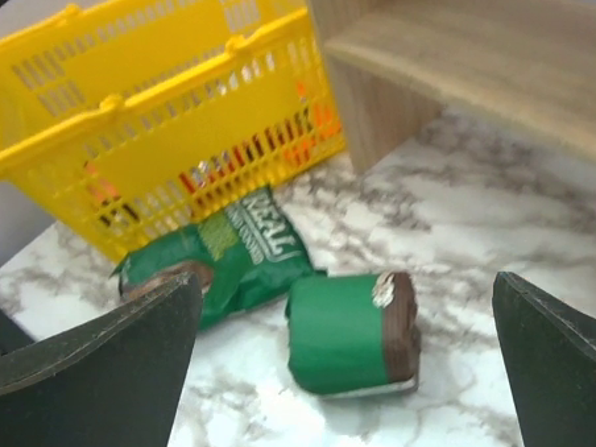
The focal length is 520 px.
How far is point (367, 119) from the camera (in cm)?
69.6
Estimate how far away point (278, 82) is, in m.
0.634
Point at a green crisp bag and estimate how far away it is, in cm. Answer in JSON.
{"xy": [245, 252], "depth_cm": 63.1}
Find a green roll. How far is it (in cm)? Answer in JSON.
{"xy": [354, 335], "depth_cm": 46.3}
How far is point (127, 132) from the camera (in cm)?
57.4
